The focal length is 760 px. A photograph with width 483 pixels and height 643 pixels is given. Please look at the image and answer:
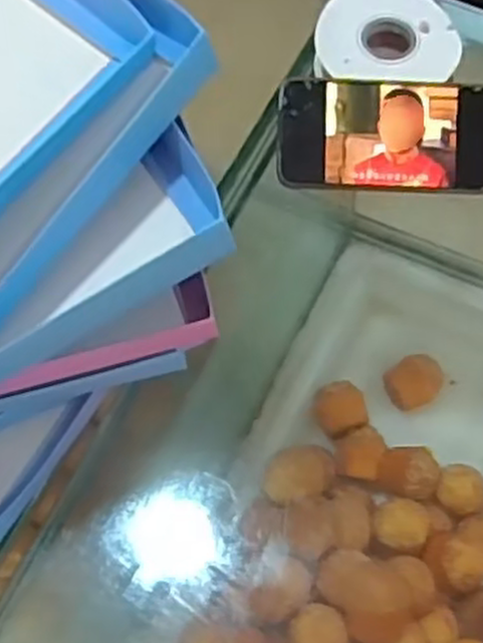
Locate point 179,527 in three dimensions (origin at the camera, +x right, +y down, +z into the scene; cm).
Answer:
(-6.3, 21.5, 77.8)

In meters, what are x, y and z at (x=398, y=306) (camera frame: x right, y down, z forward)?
(0.179, -0.014, 0.859)

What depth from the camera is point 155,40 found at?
1.339 feet

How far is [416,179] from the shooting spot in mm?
557

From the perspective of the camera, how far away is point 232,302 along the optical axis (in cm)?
79.6

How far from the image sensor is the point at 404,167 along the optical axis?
0.559 metres

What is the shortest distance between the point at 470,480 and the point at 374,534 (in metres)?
0.129

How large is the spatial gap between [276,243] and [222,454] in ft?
0.757

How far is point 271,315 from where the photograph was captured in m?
0.834

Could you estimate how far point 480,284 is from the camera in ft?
2.888

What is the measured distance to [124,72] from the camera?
1.357 feet

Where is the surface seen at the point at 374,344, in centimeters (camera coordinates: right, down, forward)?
(15.5, 2.9, 87.5)

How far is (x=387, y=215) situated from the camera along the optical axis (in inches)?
62.85

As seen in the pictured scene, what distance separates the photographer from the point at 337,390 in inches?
32.03
